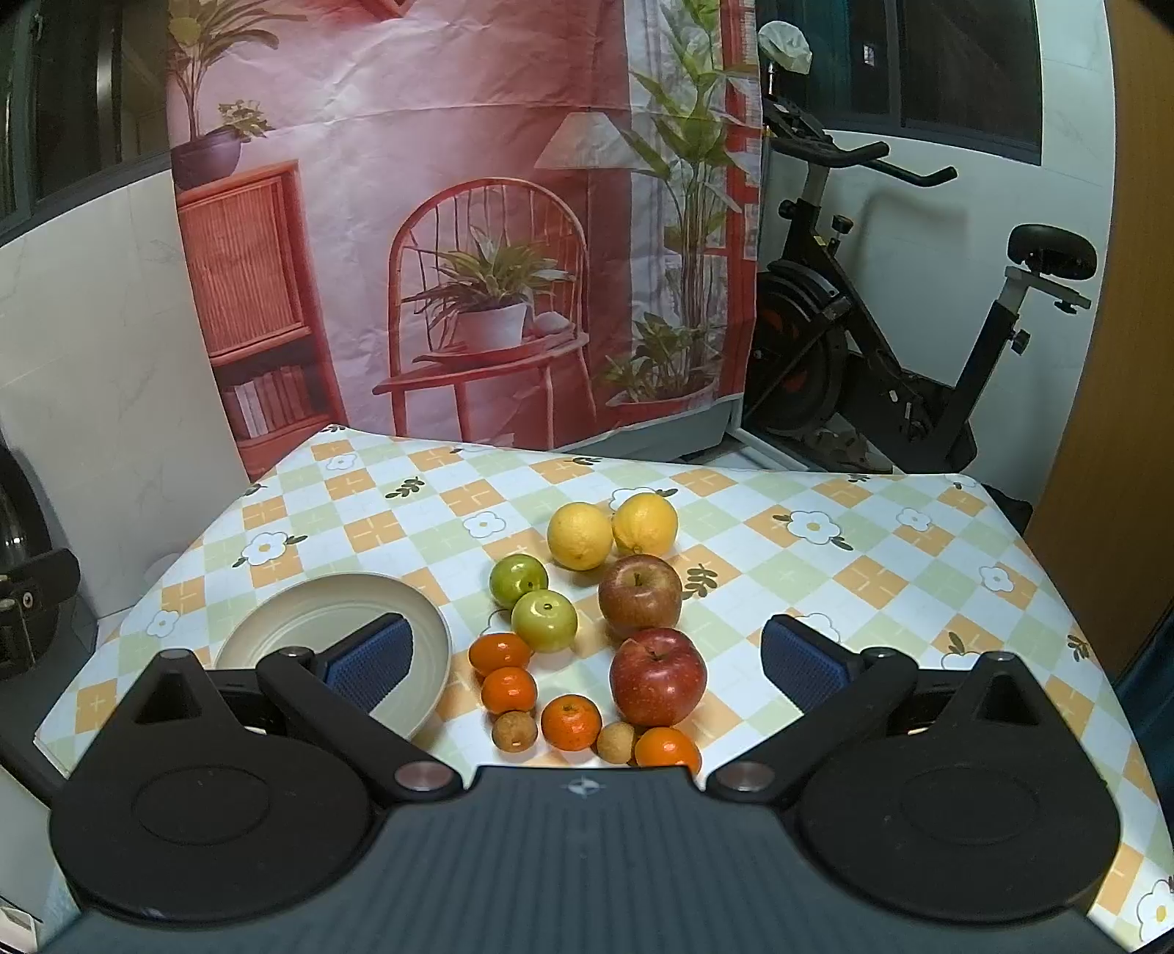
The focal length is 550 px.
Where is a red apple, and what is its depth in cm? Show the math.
Pixel: (658, 667)
Edge pixels: (609, 678), (706, 675)
Span in the image = √((706 − 609)² + (678 − 675)²) = 97 px
True span ≈ 5.9 cm
Distance from the camera = focal length × true span ÷ span in the image = 550 × 5.9 ÷ 97 = 33.5 cm
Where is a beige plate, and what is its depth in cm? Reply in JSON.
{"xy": [320, 610], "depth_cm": 42.2}
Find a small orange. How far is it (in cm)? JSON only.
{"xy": [511, 690], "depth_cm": 33.4}
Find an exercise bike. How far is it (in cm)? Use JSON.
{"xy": [805, 376], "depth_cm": 139.3}
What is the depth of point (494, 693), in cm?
33.4
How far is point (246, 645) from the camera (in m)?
0.373
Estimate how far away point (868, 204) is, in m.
1.299
